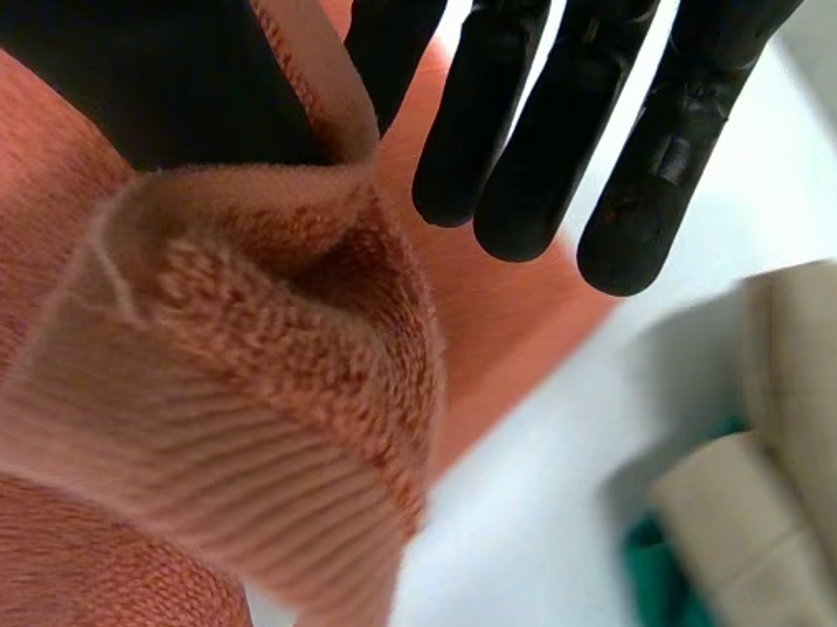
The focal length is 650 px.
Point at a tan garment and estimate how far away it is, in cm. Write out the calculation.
Pixel: (732, 520)
Edges: (708, 605), (816, 547)
Apparent size = sqrt((816 - 708)**2 + (605 - 547)**2) = 123 px
Physical size ~ 3.5 cm
Distance = focal length * physical size / apparent size = 650 * 3.5 / 123 = 18.5 cm
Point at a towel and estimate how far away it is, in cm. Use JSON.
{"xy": [50, 584], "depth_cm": 14.6}
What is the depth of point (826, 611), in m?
0.181
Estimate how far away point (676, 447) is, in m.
0.279
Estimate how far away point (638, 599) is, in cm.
23.3
